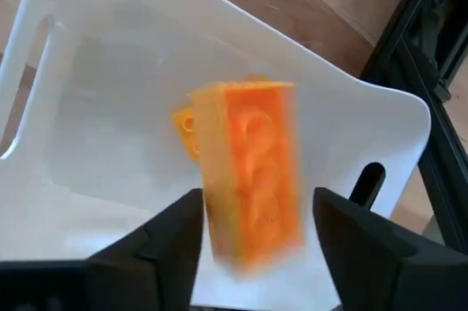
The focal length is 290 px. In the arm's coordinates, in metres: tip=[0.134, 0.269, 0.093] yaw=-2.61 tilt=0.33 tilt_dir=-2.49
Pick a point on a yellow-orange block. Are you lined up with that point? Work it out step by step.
Yellow-orange block: at (181, 117)
Where the gripper would land: (202, 132)
Error right in the image ≈ -0.015 m
Error up in the image ≈ 0.012 m
Image right, in the arm's axes = (cos(yaw), sin(yaw)) = (cos(-2.61), sin(-2.61)) = (-0.862, -0.507)
Image up, in the arm's axes = (-sin(yaw), cos(yaw)) = (0.507, -0.862)
Move = error right * image right + error up * image up = -0.015 * (-0.862, -0.507) + 0.012 * (0.507, -0.862) = (0.019, -0.003) m
Target = tip + move = (0.134, 0.269) + (0.019, -0.003) = (0.153, 0.266) m
Length of the move = sqrt(0.019^2 + (-0.003)^2) = 0.019 m
Lined up (within 0.02 m)? 0.019 < 0.02, so yes
